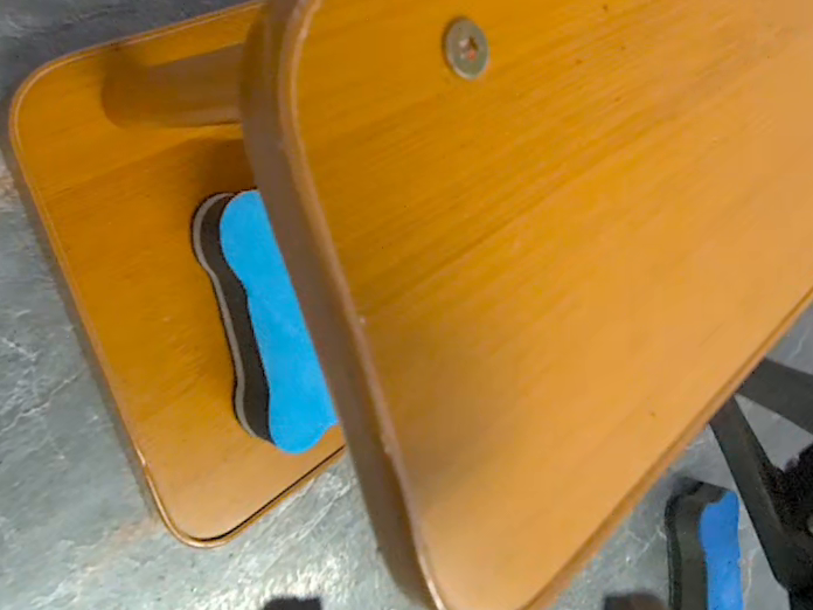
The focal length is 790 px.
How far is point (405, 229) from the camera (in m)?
0.103
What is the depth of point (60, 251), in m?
0.202
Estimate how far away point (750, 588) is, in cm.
45.1
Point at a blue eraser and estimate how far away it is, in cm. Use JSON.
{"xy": [287, 413], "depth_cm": 21.7}
